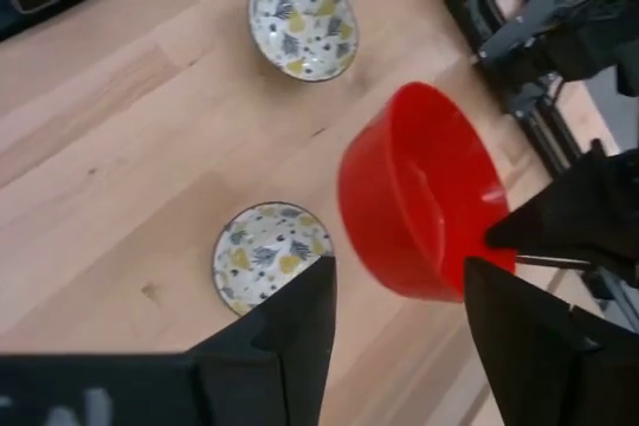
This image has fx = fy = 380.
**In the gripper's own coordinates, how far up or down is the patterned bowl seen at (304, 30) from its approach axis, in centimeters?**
10.0 cm up

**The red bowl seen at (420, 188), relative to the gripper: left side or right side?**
right

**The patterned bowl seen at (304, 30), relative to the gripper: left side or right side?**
left

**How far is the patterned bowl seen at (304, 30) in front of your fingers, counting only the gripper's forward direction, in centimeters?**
39.5 cm

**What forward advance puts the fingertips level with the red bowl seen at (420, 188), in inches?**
5.7 in

